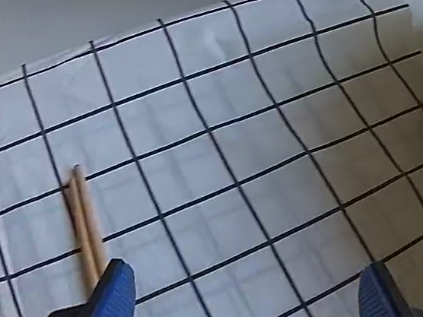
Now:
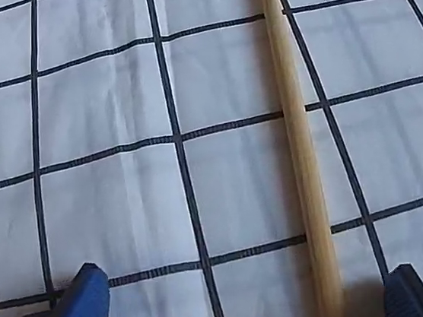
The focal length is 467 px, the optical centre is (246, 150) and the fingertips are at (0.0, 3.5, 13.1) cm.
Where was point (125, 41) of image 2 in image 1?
out of view
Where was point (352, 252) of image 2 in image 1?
out of view
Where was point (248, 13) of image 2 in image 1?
[60, 251]
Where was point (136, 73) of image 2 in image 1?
[0, 303]
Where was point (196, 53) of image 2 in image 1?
[32, 287]
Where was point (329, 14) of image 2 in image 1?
[110, 246]
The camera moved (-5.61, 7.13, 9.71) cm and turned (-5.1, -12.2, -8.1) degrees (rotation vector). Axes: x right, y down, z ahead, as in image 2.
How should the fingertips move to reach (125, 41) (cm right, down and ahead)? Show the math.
Same point in image 1: out of view, so can't triangulate
Estimated depth ~ 15.6 cm
Right of the camera ~ -4.2 cm
Down from the camera ~ -3.8 cm
From the fingertips = (right, down, depth) - fingertips = (-4.2, -3.8, 15.6) - (0.0, 3.5, 13.1) = (-4.2, -7.3, 2.5) cm
Is that point where the fingertips would close? no
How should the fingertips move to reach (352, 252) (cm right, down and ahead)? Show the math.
Same point in image 1: out of view, so can't triangulate
Estimated depth ~ 12.6 cm
Right of the camera = (x - centre x) * depth / focal length = (352 - 246) * 12.6 / 467 = 2.9 cm
Down from the camera = (y - centre y) * depth / focal length = (252 - 150) * 12.6 / 467 = 2.8 cm
From the fingertips = (right, down, depth) - fingertips = (2.9, 2.8, 12.6) - (0.0, 3.5, 13.1) = (2.9, -0.7, -0.5) cm
Is that point where the fingertips would close? maybe
